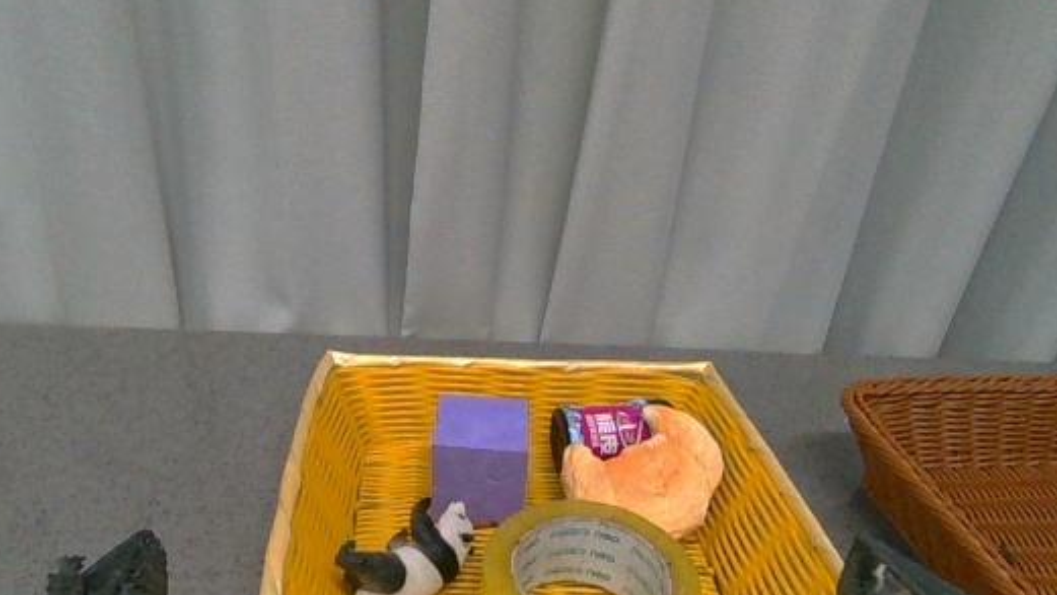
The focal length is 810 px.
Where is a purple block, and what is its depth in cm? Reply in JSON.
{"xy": [483, 431], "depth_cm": 48.7}
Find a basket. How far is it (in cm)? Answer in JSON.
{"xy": [964, 451], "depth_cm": 57.9}
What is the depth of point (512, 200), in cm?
65.9
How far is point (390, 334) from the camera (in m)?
0.723
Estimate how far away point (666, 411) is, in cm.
51.0
